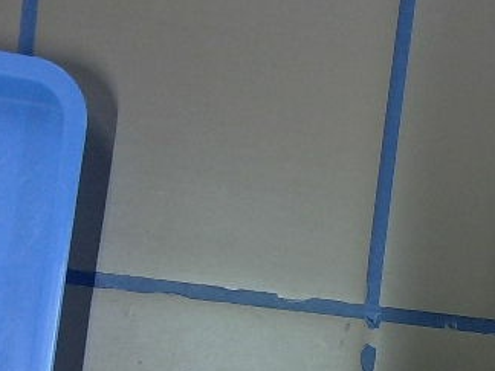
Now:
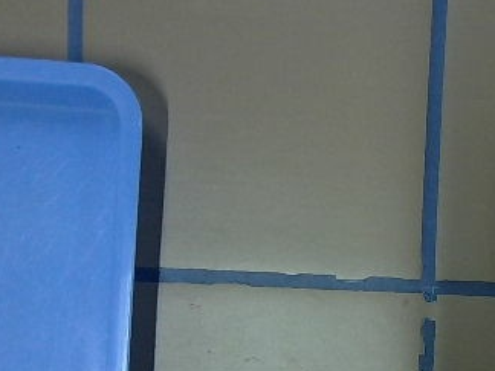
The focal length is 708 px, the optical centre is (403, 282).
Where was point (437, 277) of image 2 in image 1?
[381, 303]
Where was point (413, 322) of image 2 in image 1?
[353, 348]
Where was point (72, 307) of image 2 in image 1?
[1, 306]
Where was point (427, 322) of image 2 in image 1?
[367, 349]
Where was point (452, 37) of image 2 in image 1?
[415, 62]
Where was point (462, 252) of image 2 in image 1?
[408, 280]
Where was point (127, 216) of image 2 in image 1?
[63, 216]
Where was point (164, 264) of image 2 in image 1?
[100, 269]
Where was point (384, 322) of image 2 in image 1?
[323, 346]
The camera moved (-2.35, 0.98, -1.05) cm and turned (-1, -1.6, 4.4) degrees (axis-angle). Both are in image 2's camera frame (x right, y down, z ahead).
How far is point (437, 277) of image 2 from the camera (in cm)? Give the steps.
Same point in image 1: (381, 303)
Lens distortion: small
With the camera's turn undone = (381, 303) rotated by (1, 1.6, -4.4) degrees = (402, 292)
Parallax in x = 402 - 437 = -35 px
Pixels from centre = 402 - 403 = -1 px
Depth = (focal length * move right - pixels from centre * move ahead) / parallax = (708 * (-2.35) - (-1) * (-1.05)) / (-35) = (-1663.8 - 1.05) / (-35) = -1664.85 / (-35) = 47.6 cm
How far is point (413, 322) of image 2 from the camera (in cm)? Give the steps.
Same point in image 1: (353, 348)
Lens distortion: small
With the camera's turn undone = (353, 348) rotated by (1, 1.6, -4.4) degrees = (378, 338)
Parallax in x = 378 - 413 = -35 px
Pixels from centre = 378 - 403 = -25 px
Depth = (focal length * move right - pixels from centre * move ahead) / parallax = (708 * (-2.35) - (-25) * (-1.05)) / (-35) = (-1663.8 - 26.25) / (-35) = -1690.05 / (-35) = 48.3 cm
